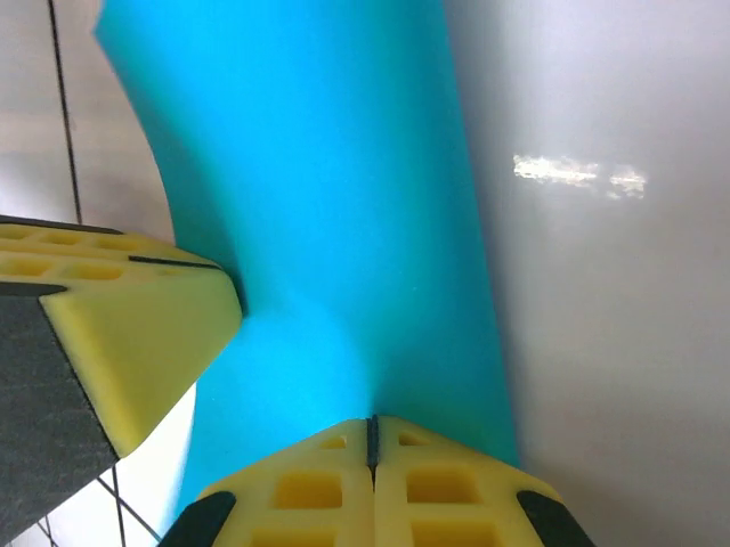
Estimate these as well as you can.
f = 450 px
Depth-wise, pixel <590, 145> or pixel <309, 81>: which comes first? That's pixel <590, 145>.
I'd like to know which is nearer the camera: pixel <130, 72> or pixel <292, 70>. Pixel <292, 70> is closer.
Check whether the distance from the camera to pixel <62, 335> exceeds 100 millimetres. No
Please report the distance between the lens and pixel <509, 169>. About 67 millimetres.
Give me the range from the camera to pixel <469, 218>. Roughly 71 millimetres.
